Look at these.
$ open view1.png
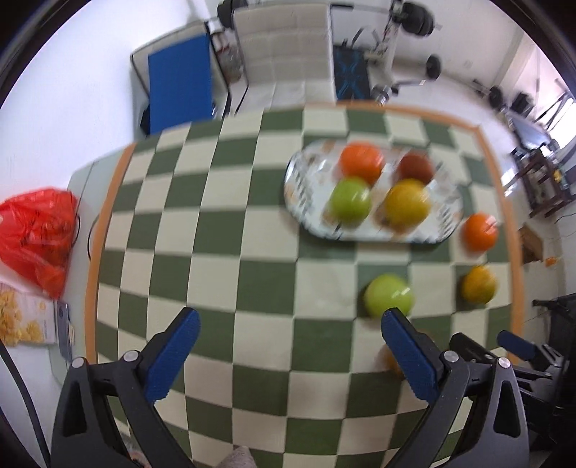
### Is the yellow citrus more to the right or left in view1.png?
right

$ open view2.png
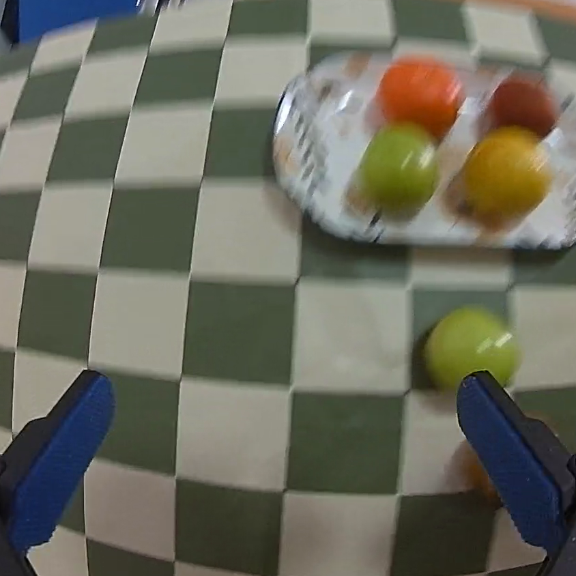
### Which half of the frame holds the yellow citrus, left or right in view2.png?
right

